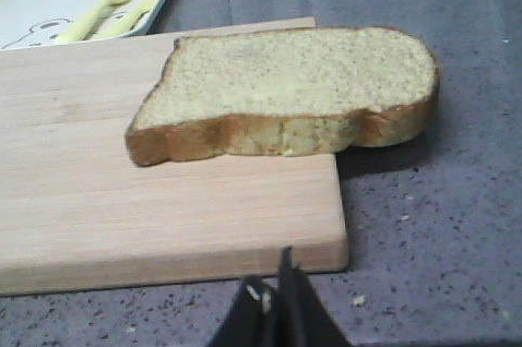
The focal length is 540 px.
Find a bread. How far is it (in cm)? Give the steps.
Pixel: (310, 90)
Endpoints: (143, 102), (438, 82)
Size in the image = sqrt((438 - 143)^2 + (102 - 82)^2) = 296 px
Actual size: about 13.9 cm
Depth = focal length * actual size / size in the image = 540 * 13.9 / 296 = 25.4 cm
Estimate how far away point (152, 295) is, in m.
0.20
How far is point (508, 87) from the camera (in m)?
0.30
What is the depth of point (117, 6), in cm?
52.0
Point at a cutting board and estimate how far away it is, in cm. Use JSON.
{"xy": [39, 206], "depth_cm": 22.7}
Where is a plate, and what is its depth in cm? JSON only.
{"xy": [26, 10], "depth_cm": 54.3}
